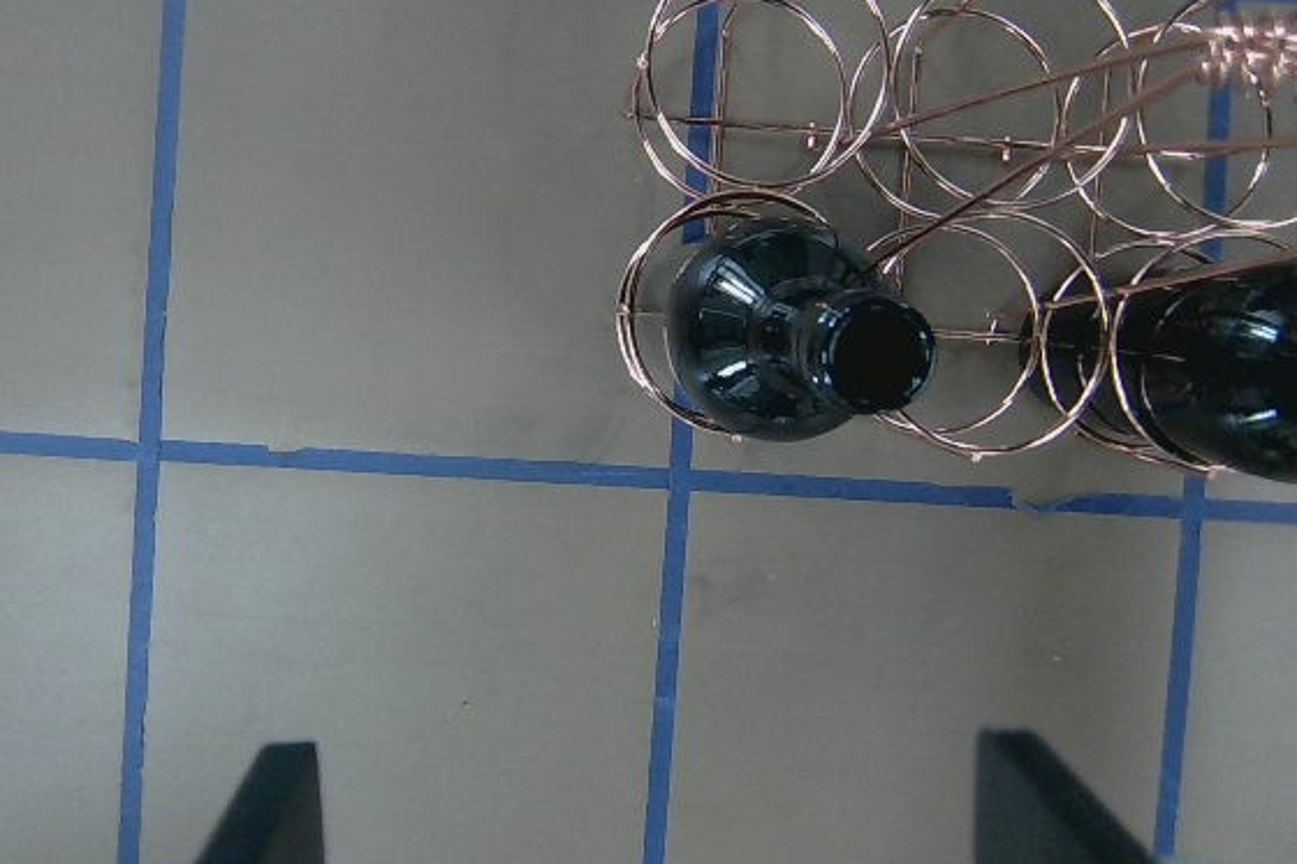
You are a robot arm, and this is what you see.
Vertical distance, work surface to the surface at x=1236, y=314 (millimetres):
152
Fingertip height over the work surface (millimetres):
332
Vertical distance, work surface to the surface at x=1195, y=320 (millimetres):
136
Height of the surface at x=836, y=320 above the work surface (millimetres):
251
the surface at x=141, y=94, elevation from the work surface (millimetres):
0
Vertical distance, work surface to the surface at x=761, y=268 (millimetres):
165
